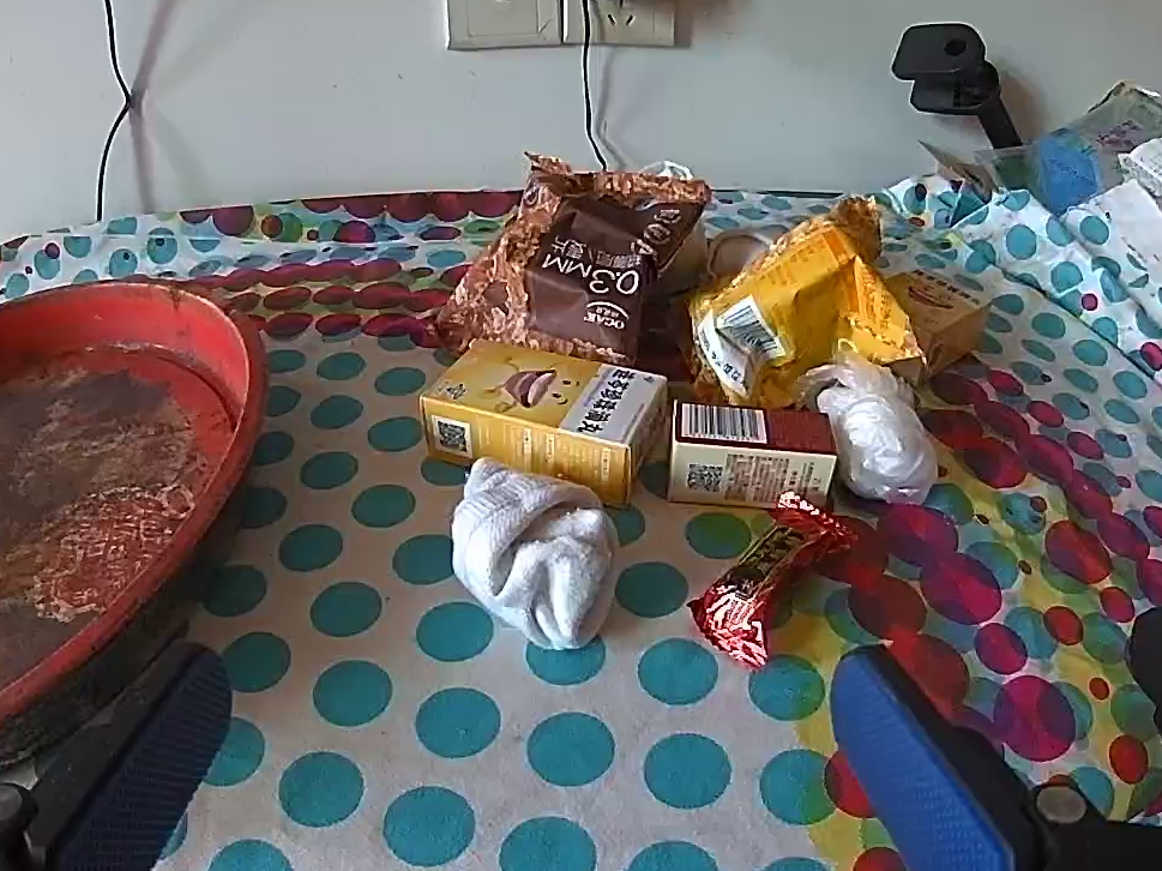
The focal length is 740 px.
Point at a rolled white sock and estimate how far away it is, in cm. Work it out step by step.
Position in the image: (542, 554)
Endpoints: (450, 535), (614, 581)
Apparent span = √((614 − 450)² + (581 − 535)²) = 170 px
Real span ≈ 5.3 cm
Distance from the camera = focal length × real span / apparent span = 740 × 5.3 / 170 = 23.1 cm
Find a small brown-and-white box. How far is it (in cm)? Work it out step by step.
Position in the image: (752, 452)
Endpoints: (750, 506), (755, 407)
Apparent span = √((755 − 750)² + (506 − 407)²) = 99 px
Real span ≈ 3.7 cm
Distance from the camera = focal length × real span / apparent span = 740 × 3.7 / 99 = 27.7 cm
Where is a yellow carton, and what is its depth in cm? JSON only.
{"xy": [542, 422], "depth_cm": 27.2}
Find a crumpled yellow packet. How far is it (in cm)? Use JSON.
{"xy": [794, 308], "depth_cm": 28.7}
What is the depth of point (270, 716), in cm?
20.6
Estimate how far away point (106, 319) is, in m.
0.38
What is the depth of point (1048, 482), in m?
0.27
